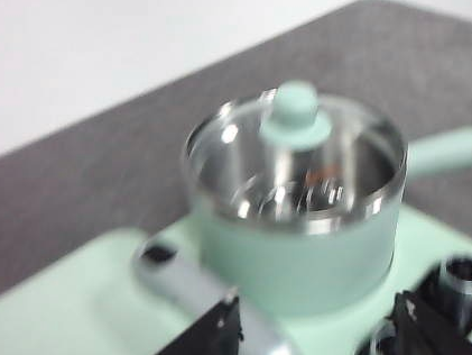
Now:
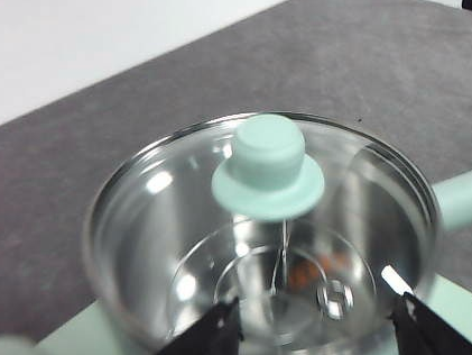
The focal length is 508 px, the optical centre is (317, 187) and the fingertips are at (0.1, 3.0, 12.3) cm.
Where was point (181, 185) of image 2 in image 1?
[240, 138]
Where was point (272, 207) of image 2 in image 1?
[298, 139]
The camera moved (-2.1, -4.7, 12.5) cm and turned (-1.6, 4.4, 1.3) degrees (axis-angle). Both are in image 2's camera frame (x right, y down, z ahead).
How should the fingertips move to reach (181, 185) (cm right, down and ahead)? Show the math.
Match in image 1: (240, 138)
Lens distortion: small
With the camera's turn undone = (240, 138) rotated by (1.6, -4.4, -1.3) degrees = (198, 125)
Parallax in y = 125 − 185 = -60 px
Pixels from centre = 125 − 187 = -62 px
Depth = (focal length × move down − pixels from centre × move ahead) / parallax = (508 × (-4.7) − (-62) × 12.5) / (-60) = (-2387.6 − (-775)) / (-60) = -1612.6 / (-60) = 26.9 cm
Right of the camera = (x − centre x) × depth / focal length = (181 − 317) × 26.9 / 508 = -7.2 cm
Down from the camera = (y − centre y) × depth / focal length = (185 − 187) × 26.9 / 508 = -0.1 cm
From the fingertips = (right, down, depth) − fingertips = (-7.2, -0.1, 26.9) − (0.1, 3.0, 12.3) = (-7.3, -3.1, 14.6) cm
Between the fingers? no
